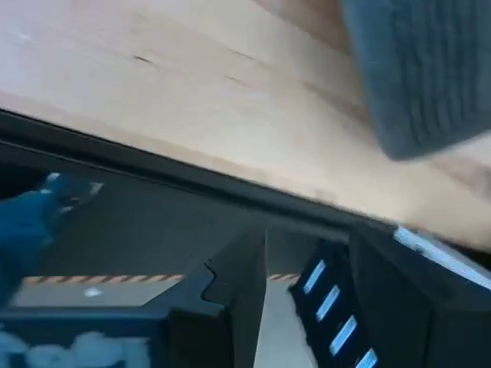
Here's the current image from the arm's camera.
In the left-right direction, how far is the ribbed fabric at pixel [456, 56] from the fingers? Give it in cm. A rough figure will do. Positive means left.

-5

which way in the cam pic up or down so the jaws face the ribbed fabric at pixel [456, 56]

up

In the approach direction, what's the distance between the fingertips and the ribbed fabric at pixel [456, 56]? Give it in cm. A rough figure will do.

3

